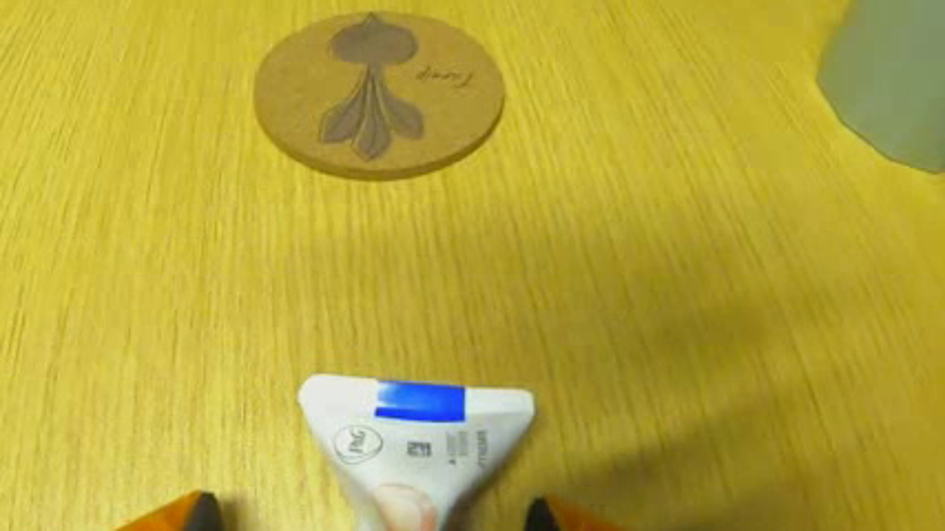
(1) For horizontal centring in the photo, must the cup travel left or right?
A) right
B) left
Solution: B)
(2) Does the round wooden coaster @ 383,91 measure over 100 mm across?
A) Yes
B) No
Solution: B)
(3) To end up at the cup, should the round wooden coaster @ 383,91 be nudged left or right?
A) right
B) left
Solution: A)
